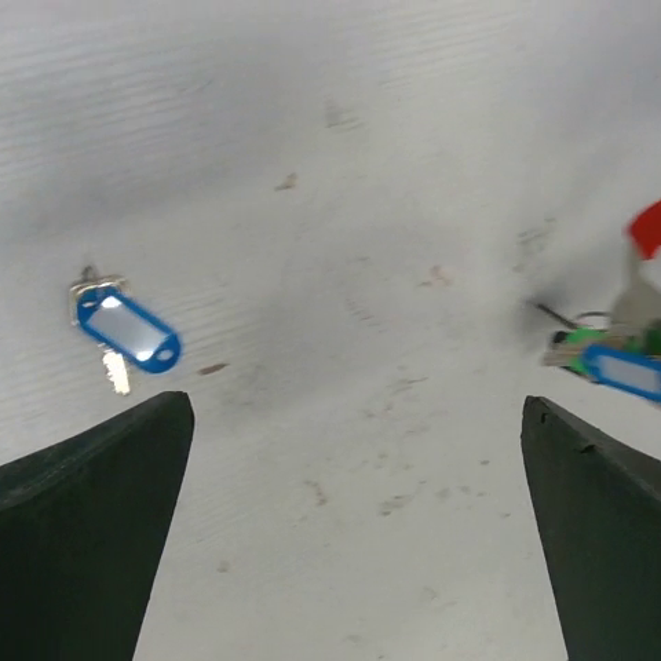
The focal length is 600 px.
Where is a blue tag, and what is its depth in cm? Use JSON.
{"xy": [117, 322], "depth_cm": 25.4}
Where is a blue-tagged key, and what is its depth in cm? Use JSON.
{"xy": [624, 371], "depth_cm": 25.1}
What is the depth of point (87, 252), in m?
0.241
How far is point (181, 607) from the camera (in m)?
0.307
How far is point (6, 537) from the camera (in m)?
0.076
